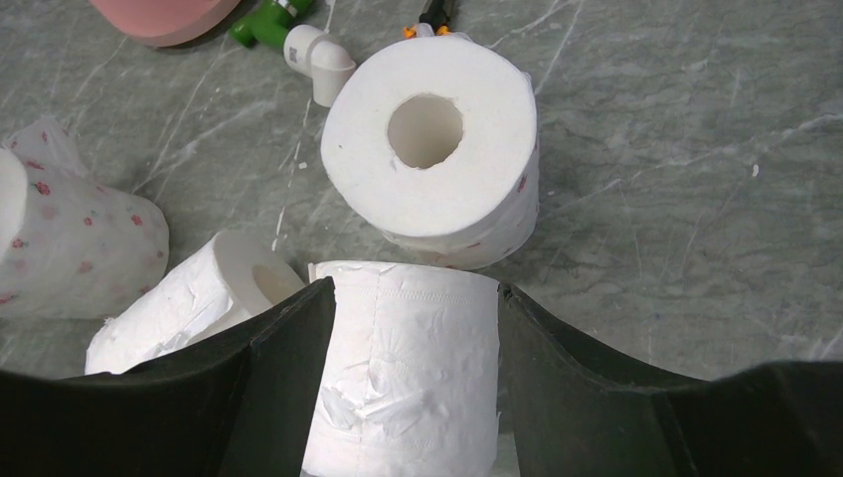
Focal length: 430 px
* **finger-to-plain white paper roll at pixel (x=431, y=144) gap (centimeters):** 12
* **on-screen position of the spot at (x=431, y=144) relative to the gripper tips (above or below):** above
